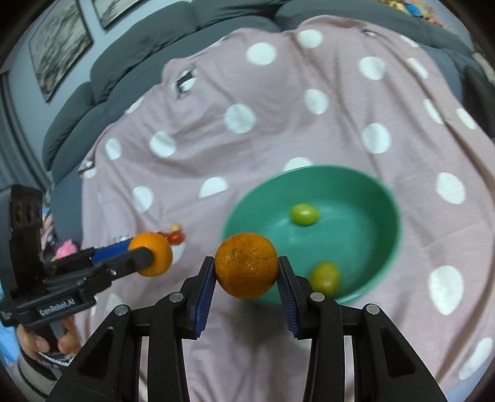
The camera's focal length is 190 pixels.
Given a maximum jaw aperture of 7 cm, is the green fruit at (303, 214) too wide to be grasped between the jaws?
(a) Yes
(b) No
b
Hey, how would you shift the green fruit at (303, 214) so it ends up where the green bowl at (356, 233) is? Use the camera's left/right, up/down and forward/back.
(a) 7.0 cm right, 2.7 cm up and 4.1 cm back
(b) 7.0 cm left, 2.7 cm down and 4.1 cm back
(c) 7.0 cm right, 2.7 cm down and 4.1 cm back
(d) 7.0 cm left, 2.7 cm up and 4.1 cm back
c
